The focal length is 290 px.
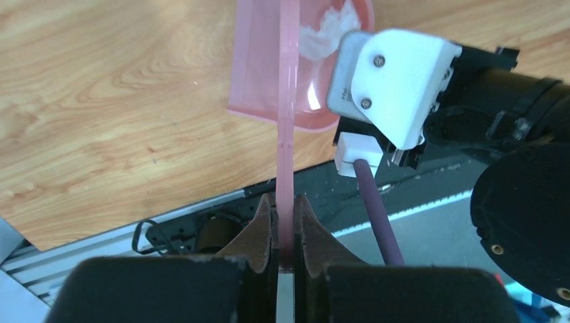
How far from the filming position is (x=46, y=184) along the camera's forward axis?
0.343 m

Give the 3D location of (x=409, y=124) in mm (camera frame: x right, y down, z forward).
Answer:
(57, -19, 139)

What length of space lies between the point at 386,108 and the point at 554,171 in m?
0.067

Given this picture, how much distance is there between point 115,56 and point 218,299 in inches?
12.63

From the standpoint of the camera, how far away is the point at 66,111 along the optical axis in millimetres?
301

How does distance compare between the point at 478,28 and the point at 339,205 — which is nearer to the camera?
the point at 478,28

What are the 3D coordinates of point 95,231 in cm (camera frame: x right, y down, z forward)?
(-26.2, 9.0, 38.7)

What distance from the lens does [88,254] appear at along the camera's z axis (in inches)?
15.93

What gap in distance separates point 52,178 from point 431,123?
0.404 metres

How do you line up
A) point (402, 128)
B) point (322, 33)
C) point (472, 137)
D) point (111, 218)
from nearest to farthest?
point (402, 128) < point (472, 137) < point (322, 33) < point (111, 218)

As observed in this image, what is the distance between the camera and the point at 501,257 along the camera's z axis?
10.7 cm

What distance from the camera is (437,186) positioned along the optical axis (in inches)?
15.81

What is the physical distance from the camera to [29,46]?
26.8 cm

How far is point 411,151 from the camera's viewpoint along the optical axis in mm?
189

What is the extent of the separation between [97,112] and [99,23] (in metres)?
0.091

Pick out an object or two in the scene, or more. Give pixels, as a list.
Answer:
- thin pink blade (288,101)

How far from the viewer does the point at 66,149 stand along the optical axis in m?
0.323

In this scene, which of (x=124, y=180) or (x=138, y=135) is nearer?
(x=138, y=135)
